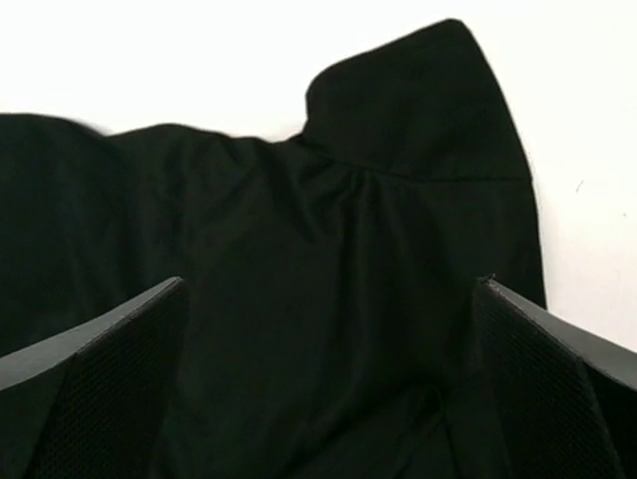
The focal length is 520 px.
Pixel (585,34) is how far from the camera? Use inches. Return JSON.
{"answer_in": 13.2}
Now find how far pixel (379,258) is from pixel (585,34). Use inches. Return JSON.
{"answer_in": 8.0}
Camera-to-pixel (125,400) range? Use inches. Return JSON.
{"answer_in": 4.2}
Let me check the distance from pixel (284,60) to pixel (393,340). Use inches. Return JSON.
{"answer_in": 8.7}
